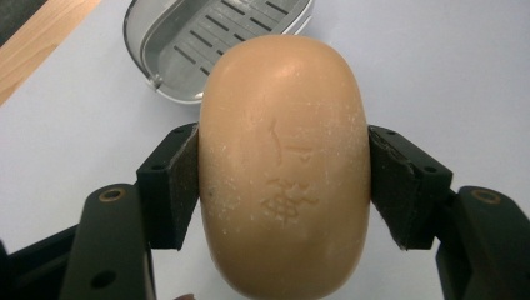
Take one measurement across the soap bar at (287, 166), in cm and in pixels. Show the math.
Actual span ≈ 5.5 cm
Edge pixels: (199, 166), (369, 166)
Span in pixels = 369 - 199 = 170 px
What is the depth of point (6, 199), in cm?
21.0
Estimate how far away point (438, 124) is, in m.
0.208
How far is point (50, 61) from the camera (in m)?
0.232
